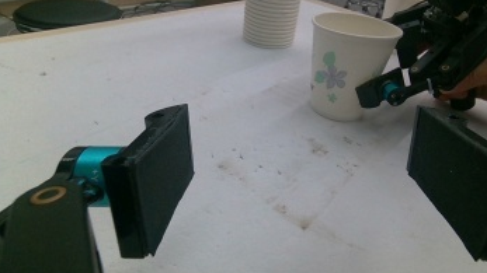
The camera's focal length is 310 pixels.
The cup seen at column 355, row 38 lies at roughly 9in from the camera.
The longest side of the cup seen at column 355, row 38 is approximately 4in.
